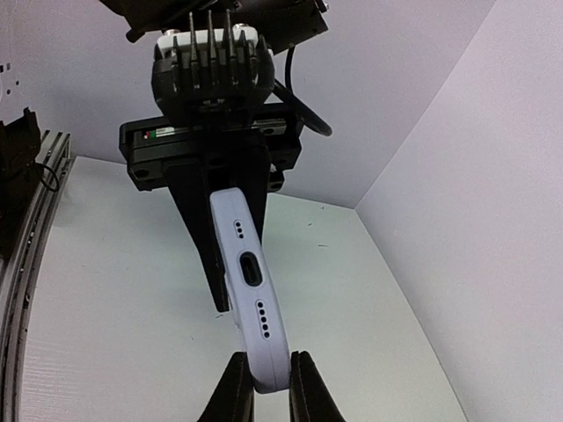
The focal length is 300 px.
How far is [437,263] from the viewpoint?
60.2cm

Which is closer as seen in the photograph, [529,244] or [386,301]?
[529,244]

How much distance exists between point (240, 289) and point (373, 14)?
588 mm

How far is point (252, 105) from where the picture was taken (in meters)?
0.106

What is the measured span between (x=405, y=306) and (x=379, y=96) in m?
0.471

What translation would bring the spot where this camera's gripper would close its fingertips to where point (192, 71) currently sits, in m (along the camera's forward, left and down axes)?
(-0.020, 0.022, -0.090)

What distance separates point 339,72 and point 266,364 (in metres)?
0.585

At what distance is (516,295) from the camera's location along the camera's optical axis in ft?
1.405

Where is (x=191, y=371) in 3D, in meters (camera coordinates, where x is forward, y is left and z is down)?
(0.325, 0.102, 0.195)

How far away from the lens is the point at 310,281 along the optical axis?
1.770ft

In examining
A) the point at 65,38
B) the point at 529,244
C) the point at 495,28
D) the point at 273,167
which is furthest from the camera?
the point at 495,28

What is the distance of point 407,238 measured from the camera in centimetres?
68.6

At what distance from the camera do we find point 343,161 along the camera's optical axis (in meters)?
0.722

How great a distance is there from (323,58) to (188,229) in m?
0.500

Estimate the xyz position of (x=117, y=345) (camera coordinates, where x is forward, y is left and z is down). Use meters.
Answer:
(0.302, 0.187, 0.160)

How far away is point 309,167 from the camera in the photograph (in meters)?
0.705

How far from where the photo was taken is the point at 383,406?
39.1 centimetres

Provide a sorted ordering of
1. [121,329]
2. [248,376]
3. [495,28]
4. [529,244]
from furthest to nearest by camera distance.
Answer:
[495,28] → [529,244] → [121,329] → [248,376]

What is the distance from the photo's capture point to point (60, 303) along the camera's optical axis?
0.983 feet

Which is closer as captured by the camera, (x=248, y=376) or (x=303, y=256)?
(x=248, y=376)

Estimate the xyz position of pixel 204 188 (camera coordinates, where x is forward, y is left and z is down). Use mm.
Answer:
(141, 34, -11)

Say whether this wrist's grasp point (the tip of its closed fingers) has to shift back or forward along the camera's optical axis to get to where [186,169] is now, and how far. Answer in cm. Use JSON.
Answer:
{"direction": "forward", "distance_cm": 4.5}

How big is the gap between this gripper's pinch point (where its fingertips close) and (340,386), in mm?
381

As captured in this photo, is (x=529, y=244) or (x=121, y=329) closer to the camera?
(x=121, y=329)

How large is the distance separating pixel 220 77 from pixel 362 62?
57.3 cm

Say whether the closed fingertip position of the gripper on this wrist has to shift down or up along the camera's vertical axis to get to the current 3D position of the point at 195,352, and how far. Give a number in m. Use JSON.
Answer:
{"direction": "down", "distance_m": 0.126}

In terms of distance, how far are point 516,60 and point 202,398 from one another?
0.829 m
